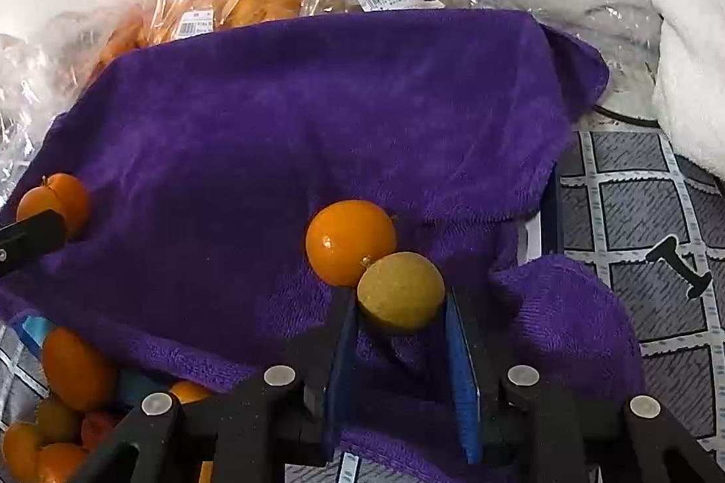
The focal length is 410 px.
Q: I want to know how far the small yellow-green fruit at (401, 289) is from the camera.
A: 11.4 centimeters from the camera.
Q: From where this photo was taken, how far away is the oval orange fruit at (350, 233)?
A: About 13.7 centimeters from the camera.
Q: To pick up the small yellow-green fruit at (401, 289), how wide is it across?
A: That'd be about 2.4 centimeters.
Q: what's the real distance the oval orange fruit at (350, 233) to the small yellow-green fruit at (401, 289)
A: Around 3.2 centimeters, point to point.
